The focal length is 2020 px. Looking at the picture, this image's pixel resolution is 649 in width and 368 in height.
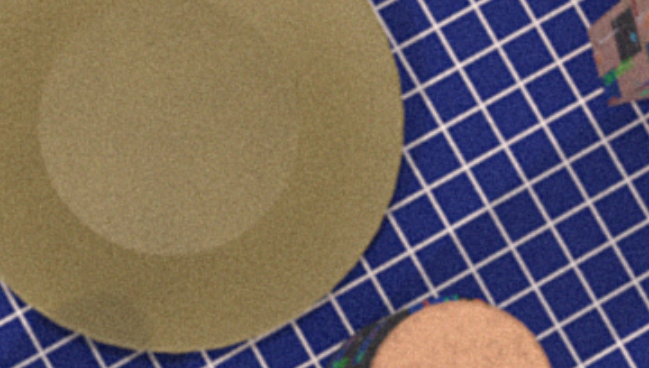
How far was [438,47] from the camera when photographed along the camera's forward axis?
0.916 meters

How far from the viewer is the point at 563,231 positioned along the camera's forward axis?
0.912 metres

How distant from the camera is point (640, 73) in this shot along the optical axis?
2.831 ft

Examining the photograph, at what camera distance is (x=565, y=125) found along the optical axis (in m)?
0.918

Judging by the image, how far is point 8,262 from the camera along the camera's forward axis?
86.0 centimetres

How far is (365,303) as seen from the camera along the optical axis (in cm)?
89.7

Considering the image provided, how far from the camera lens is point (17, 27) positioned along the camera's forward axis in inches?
34.70

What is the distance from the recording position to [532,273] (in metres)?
0.907

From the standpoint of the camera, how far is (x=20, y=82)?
34.77 inches
